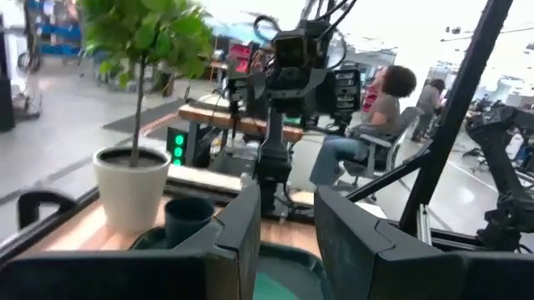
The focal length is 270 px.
**If the gripper stays perfectly still, does the black cup have to move to the right to line up with it? (yes/no)**
Yes.

**If the gripper has to avoid the black cup, which way should it move vertically in the image, up or down?**
Up.

**is the robot's gripper to the right of the white plant pot at <130, 186>? (yes/no)**
Yes.

